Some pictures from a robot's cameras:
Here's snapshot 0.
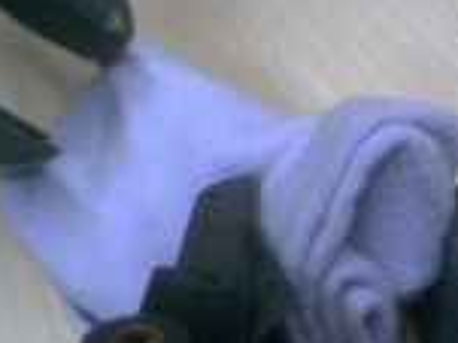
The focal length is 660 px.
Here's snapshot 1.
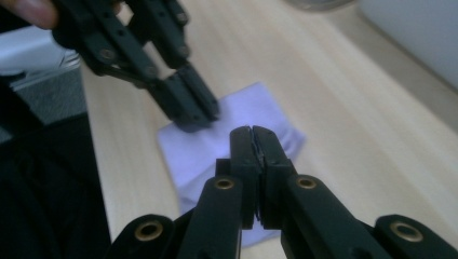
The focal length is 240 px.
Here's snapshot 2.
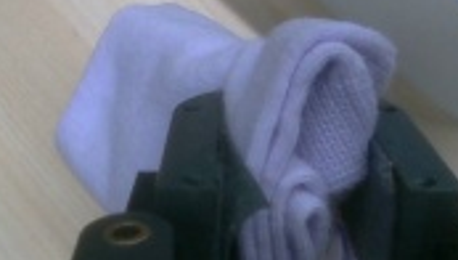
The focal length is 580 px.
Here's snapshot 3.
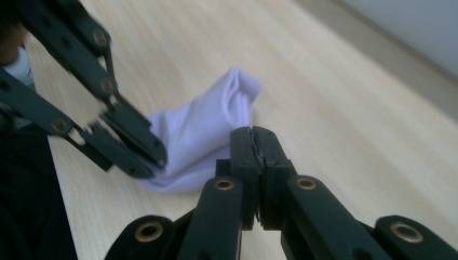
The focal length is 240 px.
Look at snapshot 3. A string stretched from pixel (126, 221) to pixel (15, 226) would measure 6.6 inches.
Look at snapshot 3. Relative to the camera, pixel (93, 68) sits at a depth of 4.1 inches.
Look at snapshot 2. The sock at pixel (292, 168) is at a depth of 3.4 inches.
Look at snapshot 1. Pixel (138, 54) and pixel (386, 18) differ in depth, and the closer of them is pixel (138, 54).
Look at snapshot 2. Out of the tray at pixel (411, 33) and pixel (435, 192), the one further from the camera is the tray at pixel (411, 33).
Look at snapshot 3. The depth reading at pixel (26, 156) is 11.3 inches.
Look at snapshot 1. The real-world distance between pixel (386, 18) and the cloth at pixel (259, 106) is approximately 5.5 inches.
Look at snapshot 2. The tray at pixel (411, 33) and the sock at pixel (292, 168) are 5.1 inches apart.
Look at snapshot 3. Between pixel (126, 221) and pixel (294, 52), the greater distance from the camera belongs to pixel (294, 52).
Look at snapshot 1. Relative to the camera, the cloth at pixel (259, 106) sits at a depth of 7.3 inches.
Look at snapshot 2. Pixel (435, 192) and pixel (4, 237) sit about 7.5 inches from each other.
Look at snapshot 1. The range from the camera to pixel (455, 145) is 6.4 inches.
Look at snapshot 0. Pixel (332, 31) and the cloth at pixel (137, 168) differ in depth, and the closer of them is the cloth at pixel (137, 168).
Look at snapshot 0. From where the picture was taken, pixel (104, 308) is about 4.1 inches away.
